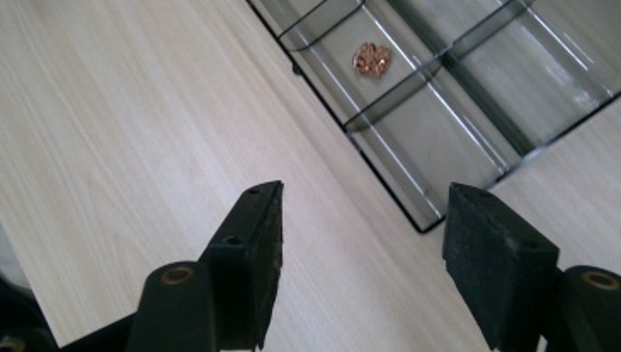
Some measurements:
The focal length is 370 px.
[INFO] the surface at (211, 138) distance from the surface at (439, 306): 15.7 centimetres
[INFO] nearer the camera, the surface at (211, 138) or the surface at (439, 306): the surface at (439, 306)
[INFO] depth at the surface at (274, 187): 10.4 centimetres
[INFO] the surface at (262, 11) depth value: 22.5 centimetres
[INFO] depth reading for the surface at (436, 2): 19.8 centimetres
